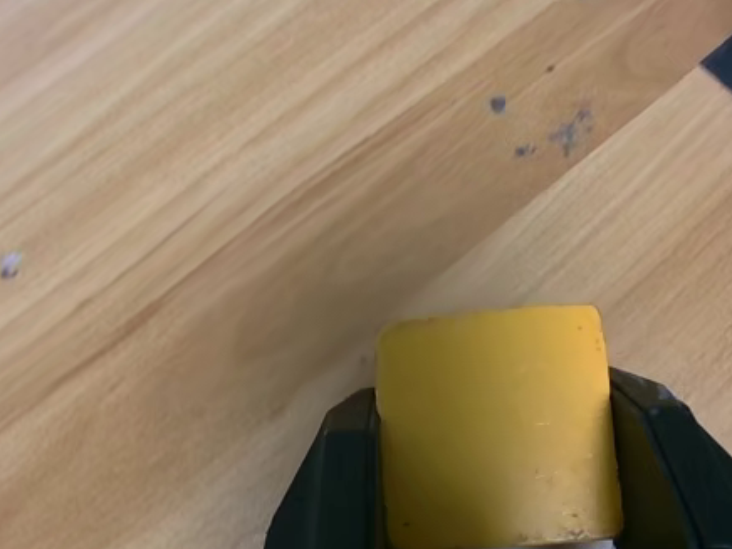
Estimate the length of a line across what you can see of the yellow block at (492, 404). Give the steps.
Real size ~ 3.9 cm
Opposite edges: (484, 313), (506, 546)
Size in the image = sqrt((506 - 484)**2 + (546 - 313)**2) = 234 px
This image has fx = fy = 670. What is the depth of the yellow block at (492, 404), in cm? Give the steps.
Depth = focal length * real size / size in the image = 670 * 3.9 / 234 = 11.2 cm
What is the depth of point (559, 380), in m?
0.110
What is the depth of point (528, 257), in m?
0.161
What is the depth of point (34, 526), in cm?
15.0
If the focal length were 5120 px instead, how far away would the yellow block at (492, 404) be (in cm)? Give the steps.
Depth = focal length * real size / size in the image = 5120 * 3.9 / 234 = 85.3 cm
